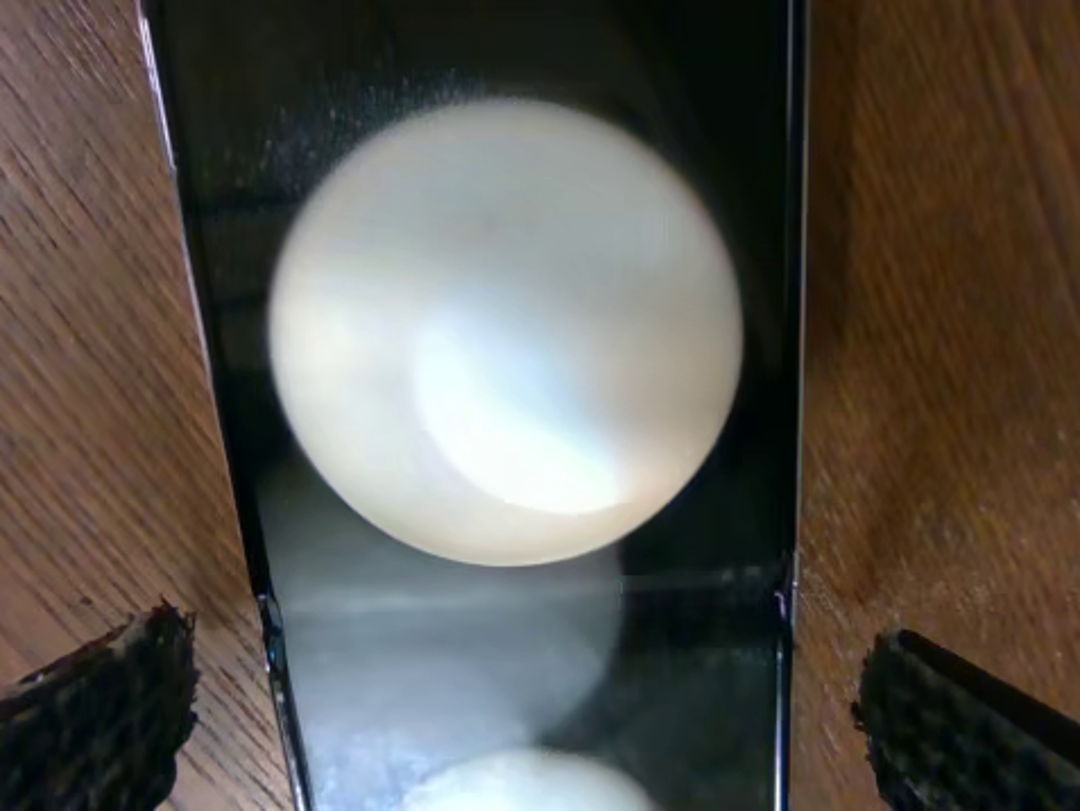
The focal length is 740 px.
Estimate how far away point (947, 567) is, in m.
0.108
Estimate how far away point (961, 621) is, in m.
0.110
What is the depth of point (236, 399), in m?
0.091
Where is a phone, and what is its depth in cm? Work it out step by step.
Location: (598, 662)
Opposite edges: (216, 403), (800, 403)
Span in the image = 800 - 216 = 584 px
True span ≈ 7.4 cm
Depth = focal length × true span / span in the image = 740 × 7.4 / 584 = 9.4 cm
